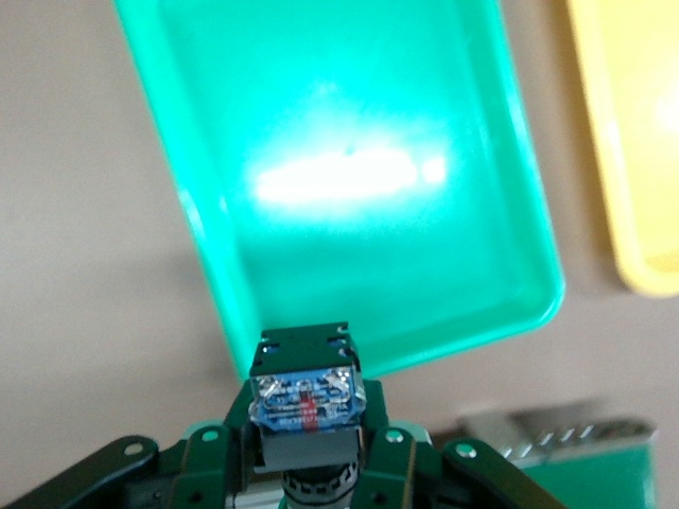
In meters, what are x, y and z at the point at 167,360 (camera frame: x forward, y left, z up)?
(0.324, 0.139, -0.083)

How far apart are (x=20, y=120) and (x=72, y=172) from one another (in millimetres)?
51

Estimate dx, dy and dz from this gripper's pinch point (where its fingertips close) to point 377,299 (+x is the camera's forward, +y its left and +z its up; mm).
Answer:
(162, -38, 25)

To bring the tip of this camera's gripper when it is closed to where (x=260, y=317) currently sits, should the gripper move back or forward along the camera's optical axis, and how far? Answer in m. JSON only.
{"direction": "forward", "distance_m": 0.159}

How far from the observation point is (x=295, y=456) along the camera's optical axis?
5.03 inches

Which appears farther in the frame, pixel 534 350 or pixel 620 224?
pixel 534 350

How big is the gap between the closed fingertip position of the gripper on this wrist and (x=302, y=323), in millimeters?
163

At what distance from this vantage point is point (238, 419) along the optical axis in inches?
5.06

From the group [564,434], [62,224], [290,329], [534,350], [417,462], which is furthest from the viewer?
[534,350]

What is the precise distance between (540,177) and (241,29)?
0.829ft

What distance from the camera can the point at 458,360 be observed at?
33.4cm

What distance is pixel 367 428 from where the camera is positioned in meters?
0.124

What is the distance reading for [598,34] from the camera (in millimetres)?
307

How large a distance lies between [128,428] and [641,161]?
462 millimetres

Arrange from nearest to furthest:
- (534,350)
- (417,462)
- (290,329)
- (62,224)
1. (417,462)
2. (290,329)
3. (62,224)
4. (534,350)

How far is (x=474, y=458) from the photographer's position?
0.104 m

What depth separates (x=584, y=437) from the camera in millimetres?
284

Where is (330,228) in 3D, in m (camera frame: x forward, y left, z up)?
(0.318, 0.009, 0.021)

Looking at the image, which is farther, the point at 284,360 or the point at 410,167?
the point at 410,167

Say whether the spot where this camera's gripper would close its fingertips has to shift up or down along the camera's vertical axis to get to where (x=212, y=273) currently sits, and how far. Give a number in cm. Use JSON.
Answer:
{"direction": "up", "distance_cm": 4.8}

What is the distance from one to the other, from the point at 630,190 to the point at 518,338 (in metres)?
0.147

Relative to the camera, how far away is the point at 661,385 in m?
0.342

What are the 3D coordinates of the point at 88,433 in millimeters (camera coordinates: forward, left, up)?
(330, 206, -144)

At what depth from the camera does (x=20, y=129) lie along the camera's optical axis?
0.301 m

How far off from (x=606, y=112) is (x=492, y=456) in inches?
11.12

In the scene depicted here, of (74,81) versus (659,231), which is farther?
(659,231)

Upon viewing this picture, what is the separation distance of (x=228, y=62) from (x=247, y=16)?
0.036 metres
